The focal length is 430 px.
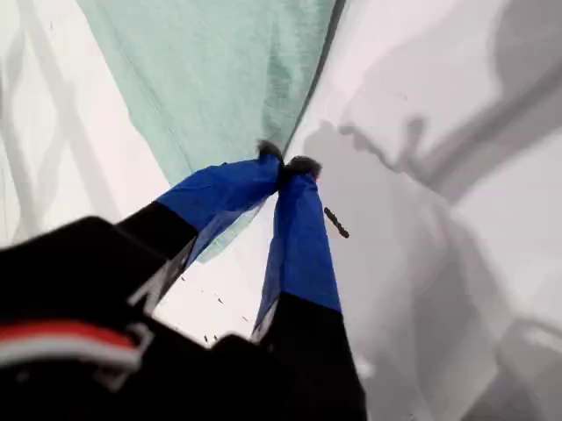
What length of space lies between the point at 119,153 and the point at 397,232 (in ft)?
0.70

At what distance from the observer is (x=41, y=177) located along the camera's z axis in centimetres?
42.1

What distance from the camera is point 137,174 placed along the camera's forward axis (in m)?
0.30

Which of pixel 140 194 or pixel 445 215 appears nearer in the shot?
pixel 445 215

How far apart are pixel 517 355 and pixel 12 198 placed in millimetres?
517

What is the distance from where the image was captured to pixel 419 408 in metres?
0.20

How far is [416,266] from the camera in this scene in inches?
7.12

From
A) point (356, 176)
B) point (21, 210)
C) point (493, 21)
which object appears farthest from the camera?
point (21, 210)

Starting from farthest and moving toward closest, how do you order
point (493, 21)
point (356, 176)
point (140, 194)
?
point (140, 194) > point (356, 176) > point (493, 21)

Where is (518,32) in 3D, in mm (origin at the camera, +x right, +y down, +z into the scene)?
(73, -54, 132)

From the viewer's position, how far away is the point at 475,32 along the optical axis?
0.14 m

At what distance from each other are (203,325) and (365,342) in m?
0.14

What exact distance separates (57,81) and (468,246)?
0.33 m

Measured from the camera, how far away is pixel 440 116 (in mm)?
155

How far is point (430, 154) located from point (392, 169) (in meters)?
0.02

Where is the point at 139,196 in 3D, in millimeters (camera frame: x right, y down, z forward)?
(-99, -10, 307)

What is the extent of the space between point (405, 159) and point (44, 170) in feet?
1.20

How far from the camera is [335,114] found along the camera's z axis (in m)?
0.18

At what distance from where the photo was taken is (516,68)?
0.14 m

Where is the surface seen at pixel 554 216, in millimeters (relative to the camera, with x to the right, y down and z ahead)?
(90, 2, 141)

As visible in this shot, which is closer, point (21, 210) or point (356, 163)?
point (356, 163)

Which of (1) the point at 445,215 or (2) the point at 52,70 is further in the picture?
(2) the point at 52,70

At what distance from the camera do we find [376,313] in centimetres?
20.2
